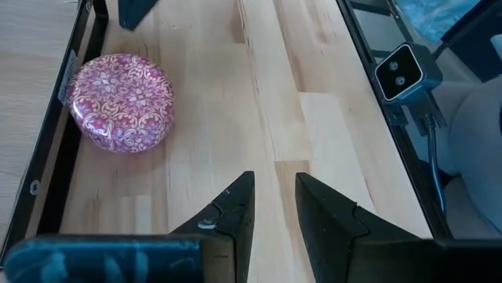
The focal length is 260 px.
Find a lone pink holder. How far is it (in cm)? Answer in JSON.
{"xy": [120, 100], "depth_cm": 15.7}
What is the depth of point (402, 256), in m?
0.04
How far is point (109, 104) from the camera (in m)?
0.15
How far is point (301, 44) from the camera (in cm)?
28.9
